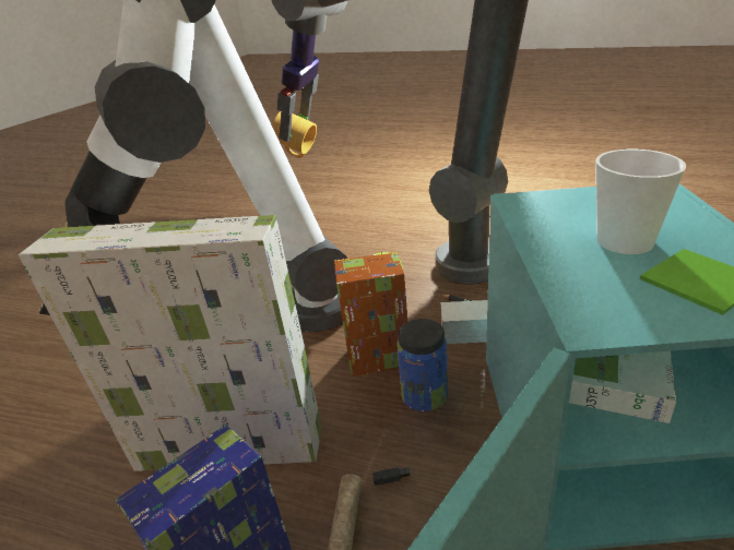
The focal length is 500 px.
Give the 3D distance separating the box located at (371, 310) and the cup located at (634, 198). 37.8 cm.
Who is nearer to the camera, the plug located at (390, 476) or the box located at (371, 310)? The plug.
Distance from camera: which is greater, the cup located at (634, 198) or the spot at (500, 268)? The spot at (500, 268).
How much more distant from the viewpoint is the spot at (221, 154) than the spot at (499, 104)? 102.1 cm.
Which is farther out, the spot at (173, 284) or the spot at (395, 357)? The spot at (395, 357).
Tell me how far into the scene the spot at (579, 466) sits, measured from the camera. 43.5 cm.
